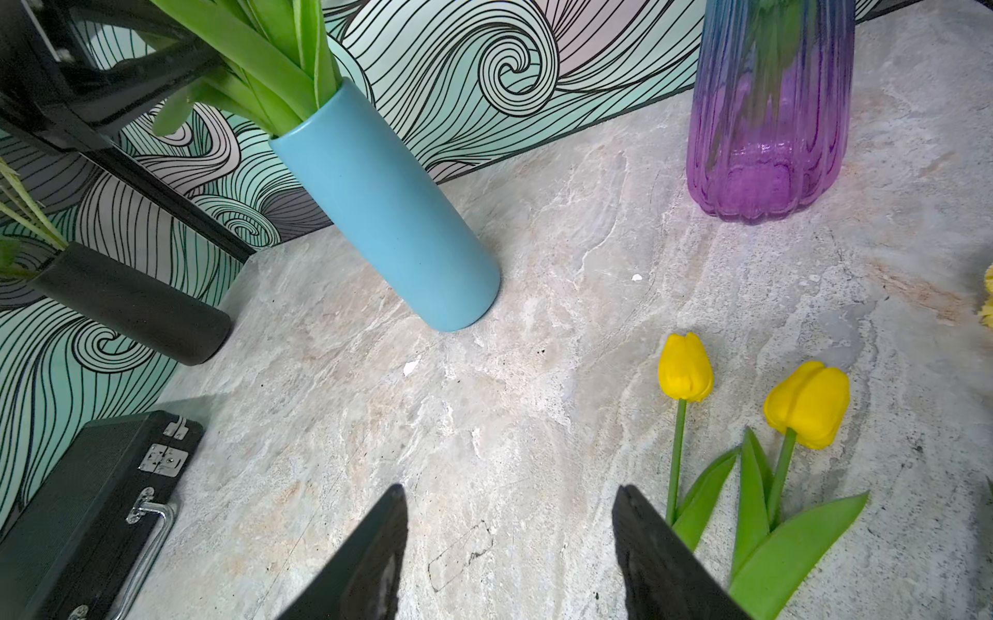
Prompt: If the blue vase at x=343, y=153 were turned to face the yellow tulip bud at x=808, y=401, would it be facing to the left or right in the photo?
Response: right

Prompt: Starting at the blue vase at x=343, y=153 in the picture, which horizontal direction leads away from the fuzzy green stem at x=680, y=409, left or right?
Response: left

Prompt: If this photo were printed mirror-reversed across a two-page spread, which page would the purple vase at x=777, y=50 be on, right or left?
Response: left

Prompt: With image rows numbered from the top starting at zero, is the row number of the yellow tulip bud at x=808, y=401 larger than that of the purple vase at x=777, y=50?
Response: yes

